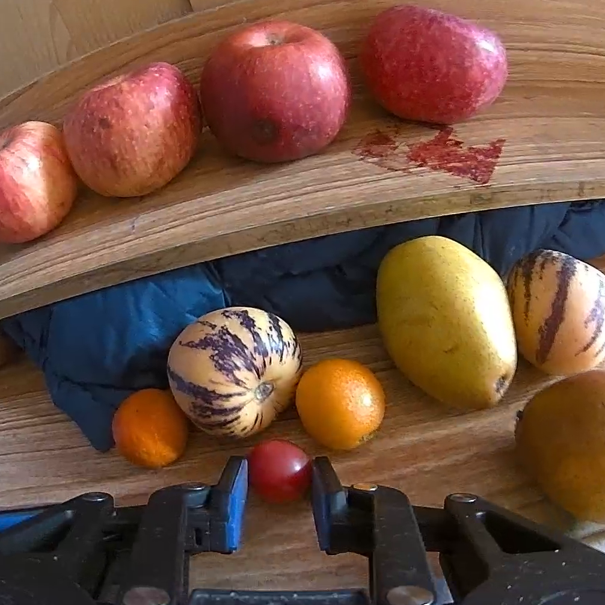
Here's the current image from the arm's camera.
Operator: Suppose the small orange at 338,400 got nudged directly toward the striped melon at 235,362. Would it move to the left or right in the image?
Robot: Left.
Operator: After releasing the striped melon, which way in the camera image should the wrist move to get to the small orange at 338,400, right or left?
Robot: Right.
